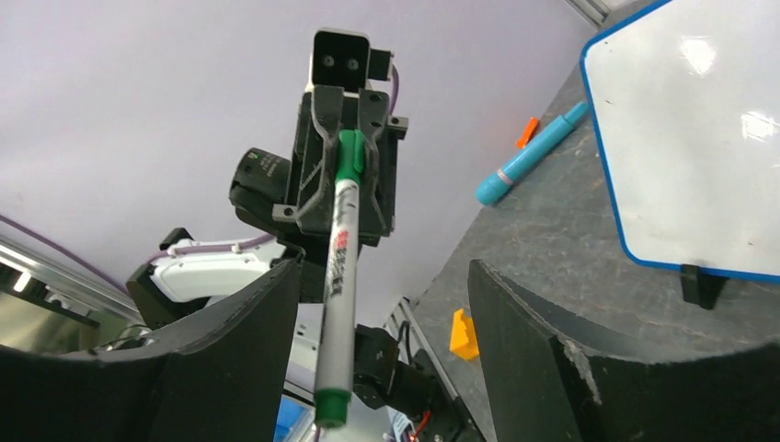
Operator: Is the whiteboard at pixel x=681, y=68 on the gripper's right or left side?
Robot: Right.
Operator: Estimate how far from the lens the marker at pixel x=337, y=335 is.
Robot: 11.6cm.
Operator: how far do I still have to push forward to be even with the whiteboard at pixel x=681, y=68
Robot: 18.4cm.
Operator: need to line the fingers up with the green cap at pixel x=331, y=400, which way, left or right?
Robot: Left.
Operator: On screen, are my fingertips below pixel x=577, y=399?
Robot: No.
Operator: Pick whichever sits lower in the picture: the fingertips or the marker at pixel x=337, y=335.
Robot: The marker at pixel x=337, y=335.
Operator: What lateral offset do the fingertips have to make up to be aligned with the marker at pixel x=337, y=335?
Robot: 1.4cm to the left.
